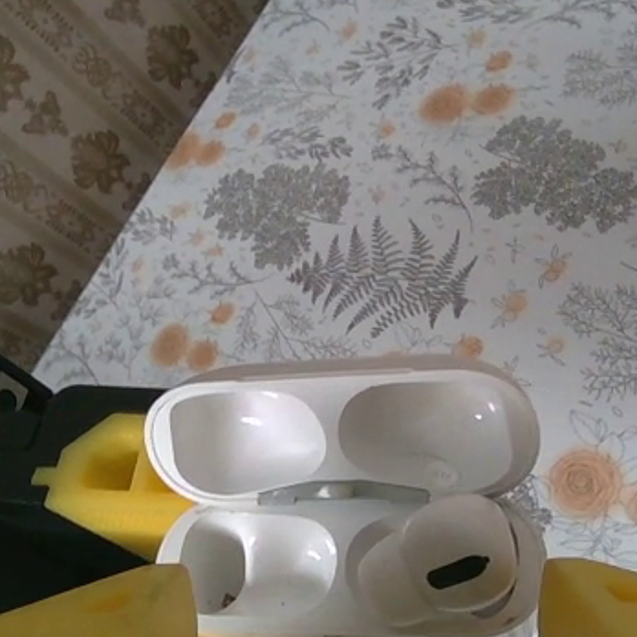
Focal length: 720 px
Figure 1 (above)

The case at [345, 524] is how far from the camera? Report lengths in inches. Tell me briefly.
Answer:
Maybe 4.3 inches.
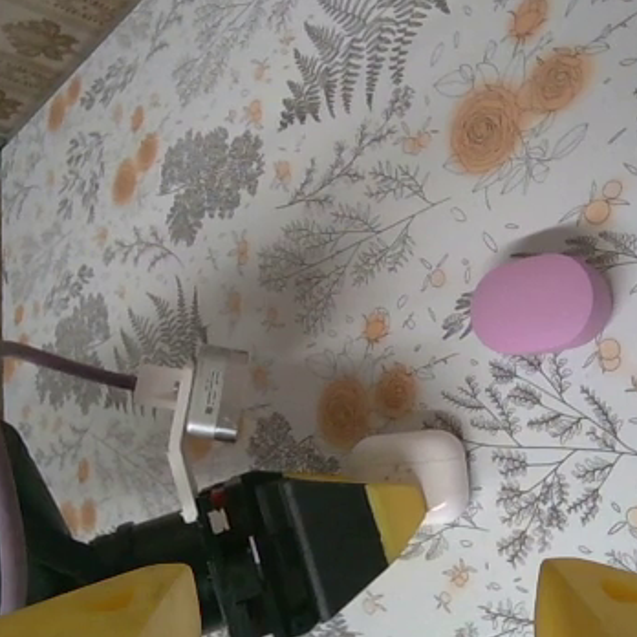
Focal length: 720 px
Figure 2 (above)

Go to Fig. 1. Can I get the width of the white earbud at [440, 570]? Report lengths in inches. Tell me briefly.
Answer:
Somewhere near 0.6 inches.
